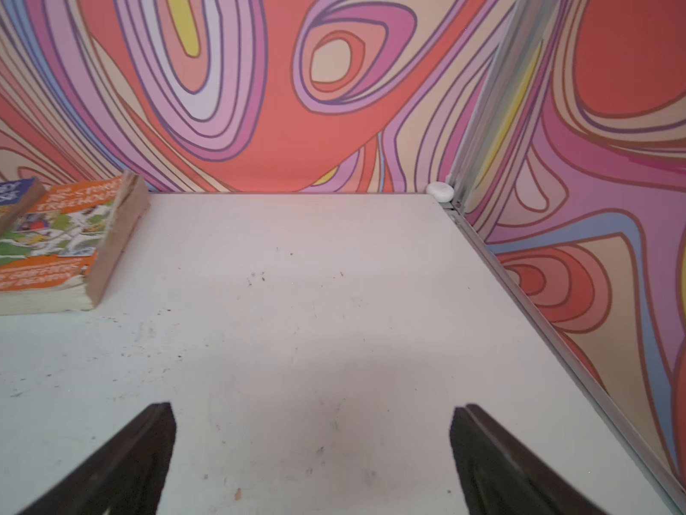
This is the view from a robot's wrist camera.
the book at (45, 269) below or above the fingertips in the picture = above
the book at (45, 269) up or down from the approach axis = down
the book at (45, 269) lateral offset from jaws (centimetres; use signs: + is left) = 28.1
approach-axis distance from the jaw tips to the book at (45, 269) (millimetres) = 193
